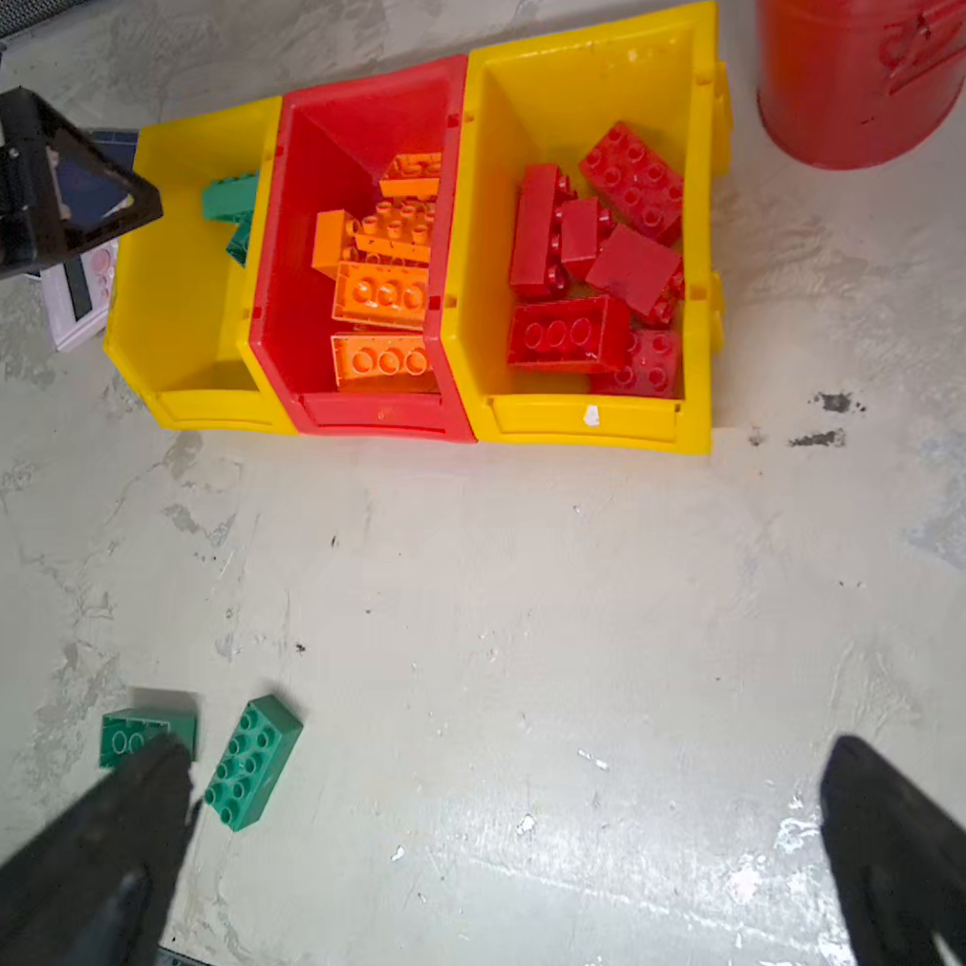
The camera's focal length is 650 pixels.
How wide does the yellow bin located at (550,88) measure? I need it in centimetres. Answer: ~11.8 centimeters
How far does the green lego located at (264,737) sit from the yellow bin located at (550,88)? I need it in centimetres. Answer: ~37.6 centimeters
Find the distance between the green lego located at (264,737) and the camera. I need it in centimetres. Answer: ~38.1 centimeters
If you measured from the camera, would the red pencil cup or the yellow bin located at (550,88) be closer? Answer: The red pencil cup
